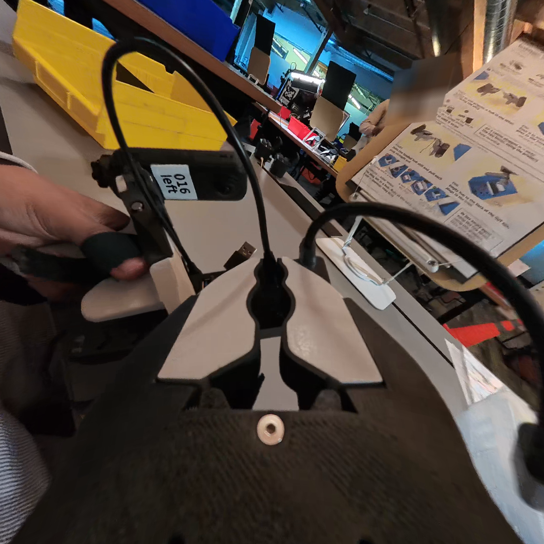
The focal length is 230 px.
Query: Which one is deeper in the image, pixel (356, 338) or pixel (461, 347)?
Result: pixel (461, 347)
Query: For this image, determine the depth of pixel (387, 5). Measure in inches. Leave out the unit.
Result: 175.0
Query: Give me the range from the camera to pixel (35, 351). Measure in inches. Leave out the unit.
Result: 9.5
